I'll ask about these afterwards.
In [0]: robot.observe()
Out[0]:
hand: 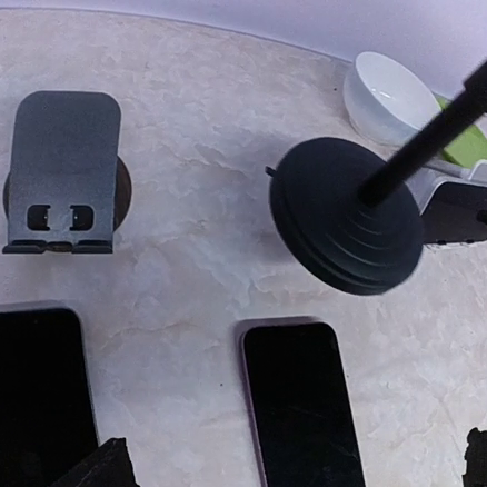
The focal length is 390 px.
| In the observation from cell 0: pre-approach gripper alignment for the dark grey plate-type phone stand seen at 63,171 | left: 0.138 m / up: 0.050 m |
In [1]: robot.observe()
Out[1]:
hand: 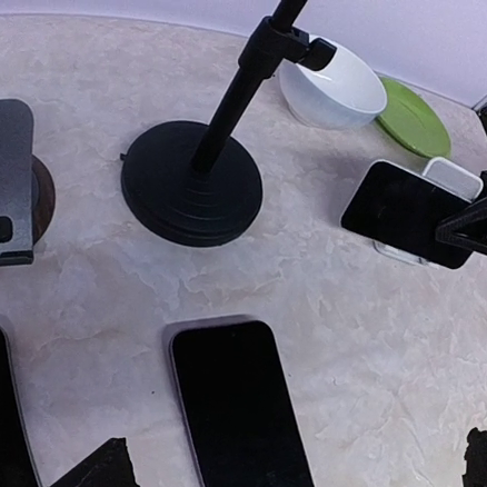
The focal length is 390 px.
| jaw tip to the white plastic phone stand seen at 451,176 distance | 0.306 m |
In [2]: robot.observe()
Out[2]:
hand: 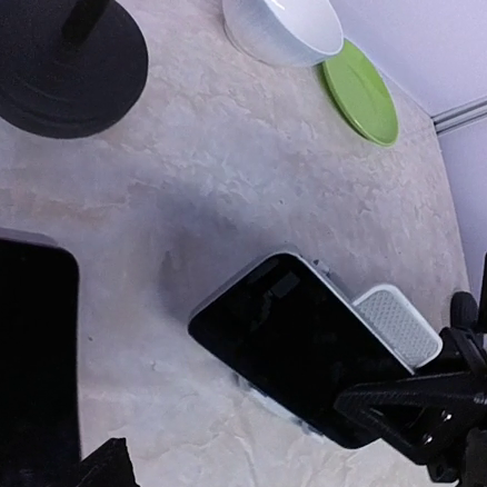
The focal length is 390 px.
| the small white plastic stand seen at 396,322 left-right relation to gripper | right |
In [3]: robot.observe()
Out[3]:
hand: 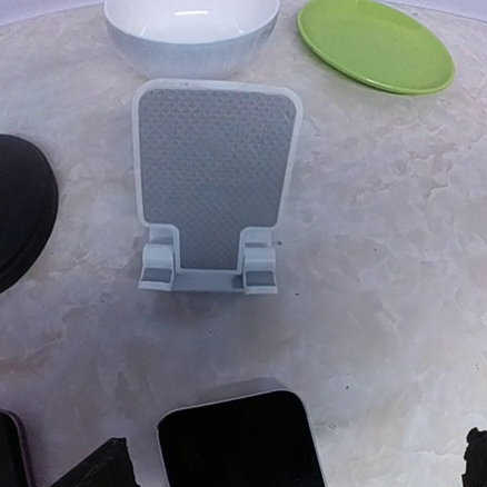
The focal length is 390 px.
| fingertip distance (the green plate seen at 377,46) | 0.345 m |
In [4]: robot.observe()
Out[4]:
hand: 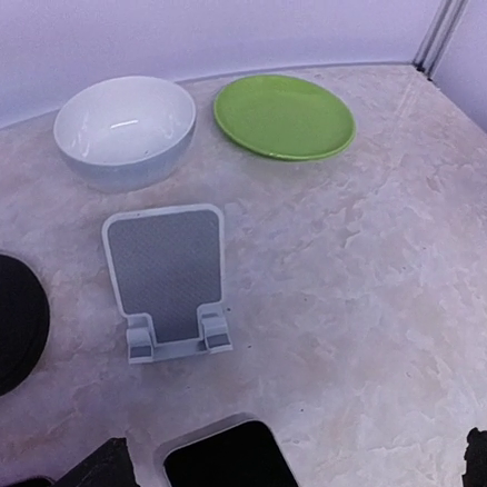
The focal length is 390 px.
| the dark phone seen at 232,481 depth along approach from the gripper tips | 0.068 m |
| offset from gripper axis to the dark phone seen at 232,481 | left: 0.037 m / down: 0.118 m |
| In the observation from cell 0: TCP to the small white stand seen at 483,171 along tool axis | 0.268 m |
